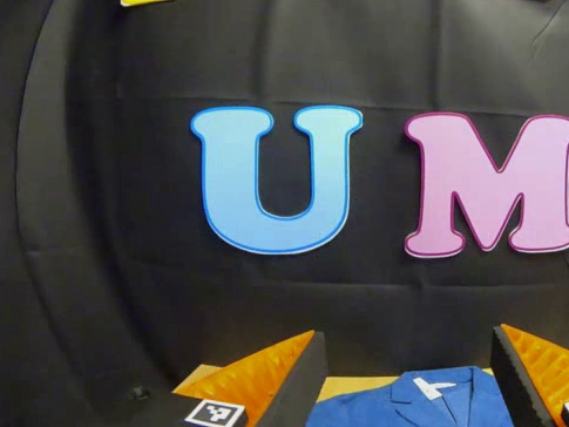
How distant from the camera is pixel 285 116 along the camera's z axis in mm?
737

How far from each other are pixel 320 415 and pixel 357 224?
429 millimetres

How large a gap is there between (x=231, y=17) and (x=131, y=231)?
1.934ft

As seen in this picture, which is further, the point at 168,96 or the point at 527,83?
the point at 168,96

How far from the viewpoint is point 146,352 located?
86.7 centimetres

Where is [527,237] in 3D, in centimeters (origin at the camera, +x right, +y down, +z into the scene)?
(49.1, 7.0, 65.3)

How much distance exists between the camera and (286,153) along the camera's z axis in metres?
0.74

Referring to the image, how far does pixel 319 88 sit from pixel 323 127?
0.313 ft

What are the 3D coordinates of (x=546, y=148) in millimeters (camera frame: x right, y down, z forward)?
(539, -148, 630)

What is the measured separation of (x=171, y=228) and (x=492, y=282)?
0.69 meters

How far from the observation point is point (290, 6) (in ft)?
2.39

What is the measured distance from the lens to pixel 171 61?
2.551 feet

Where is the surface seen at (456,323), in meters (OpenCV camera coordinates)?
(0.343, 0.274, 0.699)

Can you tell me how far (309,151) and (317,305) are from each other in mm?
354

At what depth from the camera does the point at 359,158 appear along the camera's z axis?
0.72m

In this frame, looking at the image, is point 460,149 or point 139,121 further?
point 139,121

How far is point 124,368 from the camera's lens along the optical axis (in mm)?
841

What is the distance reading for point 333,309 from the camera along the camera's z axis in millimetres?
752

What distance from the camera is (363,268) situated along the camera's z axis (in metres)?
0.73

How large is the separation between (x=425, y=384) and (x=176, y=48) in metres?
0.99
